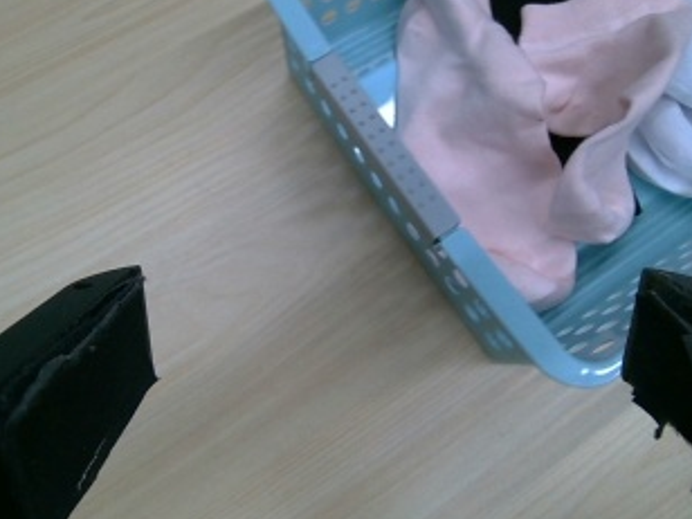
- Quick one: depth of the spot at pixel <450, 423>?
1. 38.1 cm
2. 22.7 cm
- 2. 22.7 cm
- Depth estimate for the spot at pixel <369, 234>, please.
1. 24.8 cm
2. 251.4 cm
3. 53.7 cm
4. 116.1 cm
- 1. 24.8 cm
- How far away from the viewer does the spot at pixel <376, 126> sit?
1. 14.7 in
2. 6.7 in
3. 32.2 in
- 2. 6.7 in
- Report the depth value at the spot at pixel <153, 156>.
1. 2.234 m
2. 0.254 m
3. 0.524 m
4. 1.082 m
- 2. 0.254 m
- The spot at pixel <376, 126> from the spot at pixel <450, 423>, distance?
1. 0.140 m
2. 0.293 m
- 1. 0.140 m
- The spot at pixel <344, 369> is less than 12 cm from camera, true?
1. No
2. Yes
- 1. No
